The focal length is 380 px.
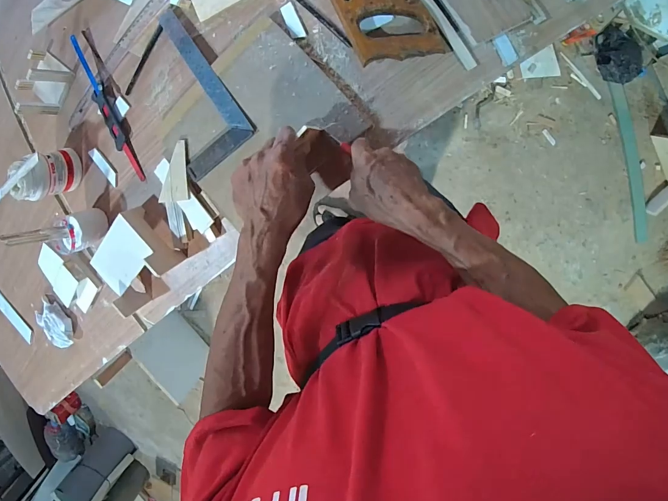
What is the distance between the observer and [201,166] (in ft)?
1.632

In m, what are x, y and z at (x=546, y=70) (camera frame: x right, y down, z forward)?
(0.694, -0.578, 0.972)

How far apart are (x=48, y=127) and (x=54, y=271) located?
285 mm

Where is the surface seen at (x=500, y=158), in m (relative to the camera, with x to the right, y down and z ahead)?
(0.564, -0.309, 1.158)

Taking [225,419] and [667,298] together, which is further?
[667,298]

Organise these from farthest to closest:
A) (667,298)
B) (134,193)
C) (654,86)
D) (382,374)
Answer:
(667,298) > (654,86) > (134,193) > (382,374)

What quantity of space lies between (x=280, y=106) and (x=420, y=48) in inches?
7.62

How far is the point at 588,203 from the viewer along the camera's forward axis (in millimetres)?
1168

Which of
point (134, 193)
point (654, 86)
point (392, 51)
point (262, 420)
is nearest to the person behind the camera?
point (262, 420)

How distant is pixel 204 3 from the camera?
1.410 ft

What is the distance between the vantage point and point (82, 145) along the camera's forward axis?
0.545 meters

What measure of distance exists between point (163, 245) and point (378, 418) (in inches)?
18.25

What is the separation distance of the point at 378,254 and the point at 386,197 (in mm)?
78

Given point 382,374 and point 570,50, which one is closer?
point 382,374

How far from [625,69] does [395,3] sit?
1.123 m

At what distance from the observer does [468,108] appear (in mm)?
1110

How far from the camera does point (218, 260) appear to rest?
0.565 meters

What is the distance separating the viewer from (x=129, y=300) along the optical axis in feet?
1.868

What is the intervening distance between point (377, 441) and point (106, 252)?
522 mm

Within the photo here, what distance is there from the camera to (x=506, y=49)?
402 millimetres

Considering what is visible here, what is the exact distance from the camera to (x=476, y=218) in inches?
21.24

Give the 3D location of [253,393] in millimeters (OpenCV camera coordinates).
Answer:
(-82, 146, 357)

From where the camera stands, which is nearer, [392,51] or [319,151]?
[392,51]
